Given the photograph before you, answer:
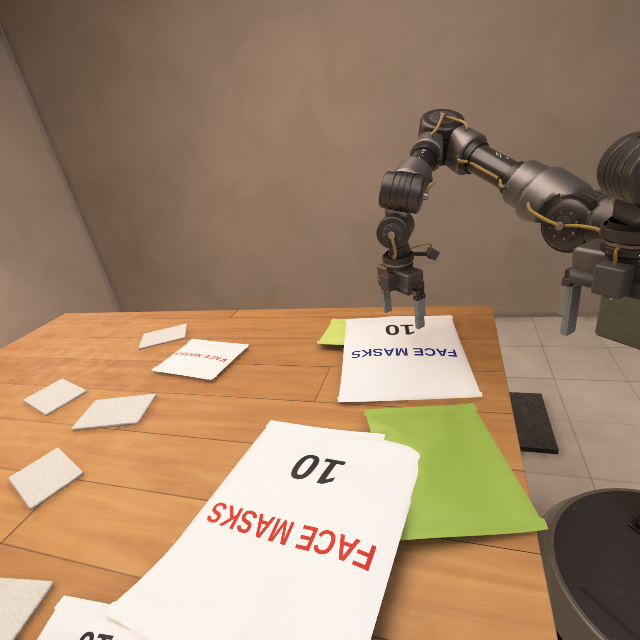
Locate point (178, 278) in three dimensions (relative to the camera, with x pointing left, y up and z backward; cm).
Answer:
(110.9, 32.5, -309.8)

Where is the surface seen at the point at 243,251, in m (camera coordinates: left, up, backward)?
(0.546, 0.489, -2.820)

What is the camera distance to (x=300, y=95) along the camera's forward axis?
2241mm

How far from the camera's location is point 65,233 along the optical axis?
295.6 centimetres

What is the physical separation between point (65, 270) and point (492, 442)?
3.206 m

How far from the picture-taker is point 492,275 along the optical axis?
2410 millimetres

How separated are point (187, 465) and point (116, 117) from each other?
268.2cm

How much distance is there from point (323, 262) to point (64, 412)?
1.910 meters

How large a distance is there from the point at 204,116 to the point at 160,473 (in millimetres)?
2327

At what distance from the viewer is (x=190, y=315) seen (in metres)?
1.463

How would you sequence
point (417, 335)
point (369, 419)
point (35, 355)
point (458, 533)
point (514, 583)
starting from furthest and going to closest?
1. point (35, 355)
2. point (417, 335)
3. point (369, 419)
4. point (458, 533)
5. point (514, 583)

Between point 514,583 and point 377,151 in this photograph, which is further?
point 377,151

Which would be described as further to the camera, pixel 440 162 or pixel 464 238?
pixel 464 238

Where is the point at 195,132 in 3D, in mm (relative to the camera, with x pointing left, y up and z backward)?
(791, 1191, -2512)

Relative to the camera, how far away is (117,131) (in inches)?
104.68

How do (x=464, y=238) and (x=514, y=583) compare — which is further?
(x=464, y=238)

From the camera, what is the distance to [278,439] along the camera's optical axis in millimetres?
785

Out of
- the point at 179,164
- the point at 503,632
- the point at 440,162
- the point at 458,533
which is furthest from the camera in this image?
the point at 179,164

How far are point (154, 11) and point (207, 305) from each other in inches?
73.55

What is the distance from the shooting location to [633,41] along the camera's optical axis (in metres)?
1.759

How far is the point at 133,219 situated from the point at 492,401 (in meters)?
2.920

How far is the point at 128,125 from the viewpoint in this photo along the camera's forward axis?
8.585ft

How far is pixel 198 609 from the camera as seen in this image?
51.3cm
